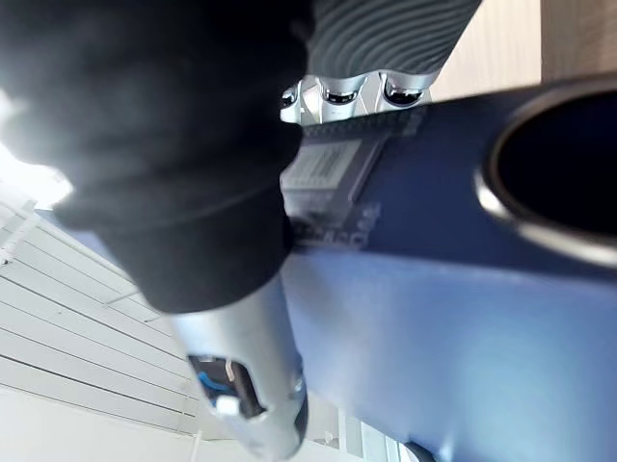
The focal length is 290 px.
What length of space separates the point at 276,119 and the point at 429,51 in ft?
0.198

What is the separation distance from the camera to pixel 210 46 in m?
0.046

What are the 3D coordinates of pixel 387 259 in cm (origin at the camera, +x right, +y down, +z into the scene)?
(2.0, 0.4, 6.6)

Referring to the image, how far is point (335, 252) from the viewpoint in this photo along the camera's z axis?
0.236 ft

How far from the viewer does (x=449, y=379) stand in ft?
0.320

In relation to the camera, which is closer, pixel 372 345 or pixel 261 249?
pixel 261 249

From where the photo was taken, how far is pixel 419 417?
145mm

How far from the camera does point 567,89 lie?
5.7 centimetres

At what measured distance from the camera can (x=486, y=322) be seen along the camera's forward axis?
68 mm

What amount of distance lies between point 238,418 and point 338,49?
0.104 metres

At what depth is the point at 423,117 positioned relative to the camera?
8.1 cm

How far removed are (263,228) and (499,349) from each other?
0.220ft

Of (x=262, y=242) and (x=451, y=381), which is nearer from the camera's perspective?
(x=262, y=242)

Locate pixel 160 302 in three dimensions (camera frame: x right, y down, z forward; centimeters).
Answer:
(-3.3, 1.4, 6.9)

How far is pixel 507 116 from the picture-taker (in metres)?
0.067

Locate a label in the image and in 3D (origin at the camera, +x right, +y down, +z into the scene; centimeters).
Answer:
[323,168], at (0.7, -2.3, 9.0)

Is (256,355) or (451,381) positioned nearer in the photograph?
(256,355)

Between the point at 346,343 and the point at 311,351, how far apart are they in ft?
0.089
